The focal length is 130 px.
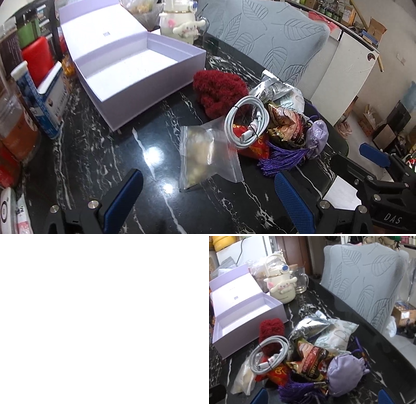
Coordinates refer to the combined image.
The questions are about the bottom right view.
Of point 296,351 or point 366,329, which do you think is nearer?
point 296,351

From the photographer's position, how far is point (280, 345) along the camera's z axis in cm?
22.9

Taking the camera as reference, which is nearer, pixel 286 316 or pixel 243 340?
pixel 243 340

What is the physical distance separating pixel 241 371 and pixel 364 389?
0.720 feet

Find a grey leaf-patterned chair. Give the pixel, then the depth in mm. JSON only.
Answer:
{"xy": [367, 283], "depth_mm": 430}

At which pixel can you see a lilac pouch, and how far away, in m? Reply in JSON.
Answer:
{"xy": [344, 374], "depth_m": 0.151}

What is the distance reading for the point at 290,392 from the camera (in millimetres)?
165

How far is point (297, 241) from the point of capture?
352.5cm

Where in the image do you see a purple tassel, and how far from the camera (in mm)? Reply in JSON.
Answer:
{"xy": [302, 391], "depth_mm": 158}

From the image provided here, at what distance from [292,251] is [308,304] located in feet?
12.572

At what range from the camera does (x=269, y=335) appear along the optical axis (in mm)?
229

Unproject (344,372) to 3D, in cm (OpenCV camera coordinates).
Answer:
(4.0, 6.3, 15.1)

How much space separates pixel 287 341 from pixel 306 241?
413.5cm

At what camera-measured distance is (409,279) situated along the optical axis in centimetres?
123.3

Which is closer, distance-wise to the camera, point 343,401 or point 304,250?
point 343,401

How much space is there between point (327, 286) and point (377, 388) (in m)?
0.599

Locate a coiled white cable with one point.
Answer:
(270, 356)

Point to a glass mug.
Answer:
(302, 280)

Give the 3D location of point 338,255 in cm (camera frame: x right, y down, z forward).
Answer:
(11.7, -31.6, 58.3)

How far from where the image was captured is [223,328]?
450mm

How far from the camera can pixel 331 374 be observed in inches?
6.03

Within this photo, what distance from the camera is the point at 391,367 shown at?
7.71 inches

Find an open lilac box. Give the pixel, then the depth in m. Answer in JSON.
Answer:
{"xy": [243, 313], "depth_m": 0.499}
